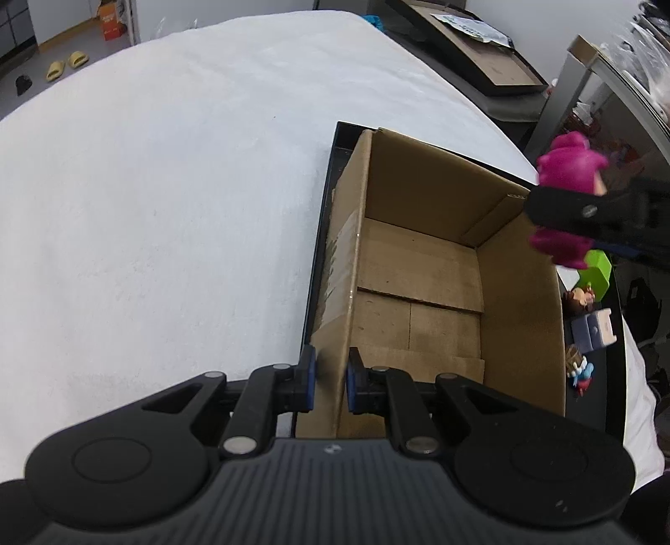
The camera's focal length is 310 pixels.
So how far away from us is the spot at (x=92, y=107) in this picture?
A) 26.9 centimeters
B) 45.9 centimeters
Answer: A) 26.9 centimeters
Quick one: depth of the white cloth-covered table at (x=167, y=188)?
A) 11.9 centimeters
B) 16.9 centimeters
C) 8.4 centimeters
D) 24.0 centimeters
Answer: D) 24.0 centimeters
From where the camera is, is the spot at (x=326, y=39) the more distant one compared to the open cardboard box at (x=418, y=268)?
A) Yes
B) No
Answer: A) Yes
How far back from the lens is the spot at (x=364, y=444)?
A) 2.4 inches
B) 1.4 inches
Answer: A) 2.4 inches
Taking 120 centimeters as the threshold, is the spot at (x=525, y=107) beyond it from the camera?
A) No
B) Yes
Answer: A) No
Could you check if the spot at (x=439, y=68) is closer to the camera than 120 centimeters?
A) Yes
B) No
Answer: A) Yes
